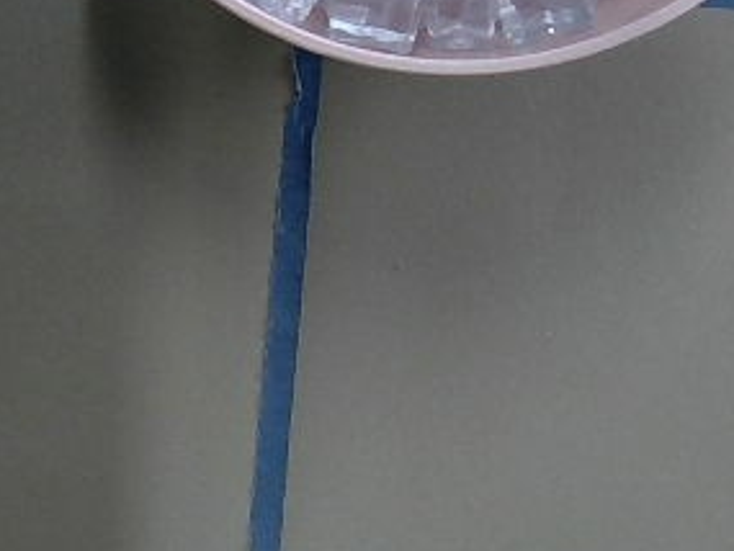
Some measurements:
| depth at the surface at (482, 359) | 37.6 cm |
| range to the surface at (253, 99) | 37.1 cm |
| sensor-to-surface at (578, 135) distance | 37.6 cm |
